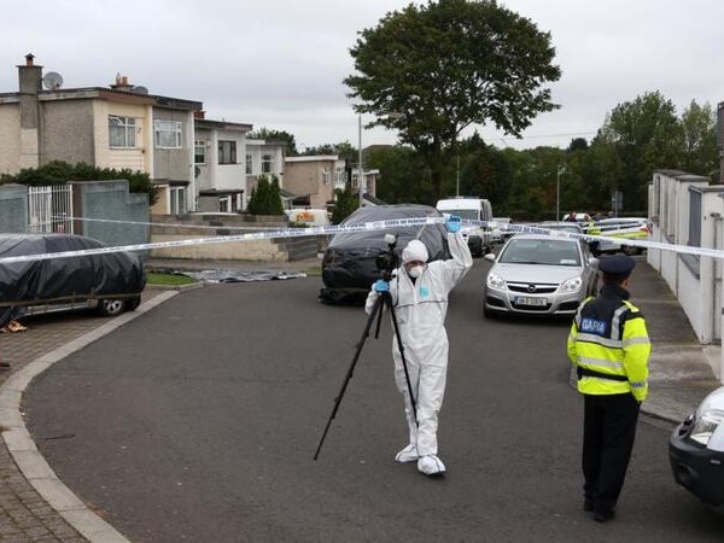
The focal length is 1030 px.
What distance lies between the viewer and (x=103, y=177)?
31.6 m

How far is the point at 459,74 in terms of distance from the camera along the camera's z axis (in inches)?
2128

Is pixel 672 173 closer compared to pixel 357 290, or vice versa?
pixel 357 290

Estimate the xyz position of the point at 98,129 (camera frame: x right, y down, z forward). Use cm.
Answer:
(-935, -503, 3621)

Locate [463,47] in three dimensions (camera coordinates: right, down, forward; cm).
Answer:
(537, -1180, 5470)

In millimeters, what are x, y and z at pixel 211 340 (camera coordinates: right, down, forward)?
(-2168, 1002, 14817)

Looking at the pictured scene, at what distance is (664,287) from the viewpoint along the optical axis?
23259 millimetres

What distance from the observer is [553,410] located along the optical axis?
10.5 meters

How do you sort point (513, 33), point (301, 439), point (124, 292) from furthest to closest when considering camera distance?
point (513, 33) → point (124, 292) → point (301, 439)

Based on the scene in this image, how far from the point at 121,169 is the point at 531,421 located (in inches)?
1125

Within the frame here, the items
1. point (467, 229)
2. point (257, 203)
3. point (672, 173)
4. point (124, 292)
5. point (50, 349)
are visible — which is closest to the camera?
point (467, 229)

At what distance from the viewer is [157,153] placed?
135ft

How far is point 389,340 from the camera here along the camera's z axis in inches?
580

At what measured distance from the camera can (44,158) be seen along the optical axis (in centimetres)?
3656

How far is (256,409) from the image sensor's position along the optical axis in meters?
10.2

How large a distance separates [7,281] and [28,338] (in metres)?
1.01

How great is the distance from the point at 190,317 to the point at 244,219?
2319 centimetres

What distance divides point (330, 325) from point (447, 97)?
4021 cm

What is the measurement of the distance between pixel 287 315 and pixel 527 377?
637 centimetres

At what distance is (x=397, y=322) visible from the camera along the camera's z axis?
319 inches

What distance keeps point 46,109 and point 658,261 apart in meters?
21.6

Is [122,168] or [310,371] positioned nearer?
[310,371]

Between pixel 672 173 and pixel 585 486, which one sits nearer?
pixel 585 486
